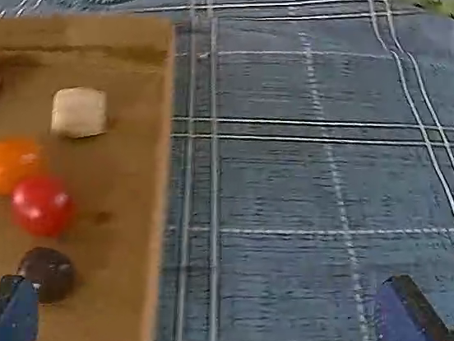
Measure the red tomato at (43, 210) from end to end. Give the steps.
Real size ≈ 3.3 cm
Endpoints: (24, 177), (58, 236)
Apparent size = √((58 − 24)² + (236 − 177)²) = 68 px
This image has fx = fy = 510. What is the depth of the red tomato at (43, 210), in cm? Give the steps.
Distance from the camera = focal length × real size / apparent size = 510 × 3.3 / 68 = 24.8 cm
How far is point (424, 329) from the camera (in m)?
0.088
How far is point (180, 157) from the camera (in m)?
0.293
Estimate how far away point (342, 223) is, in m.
0.262
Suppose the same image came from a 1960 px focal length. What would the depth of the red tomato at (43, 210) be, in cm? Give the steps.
Distance from the camera = focal length × real size / apparent size = 1960 × 3.3 / 68 = 95.1 cm
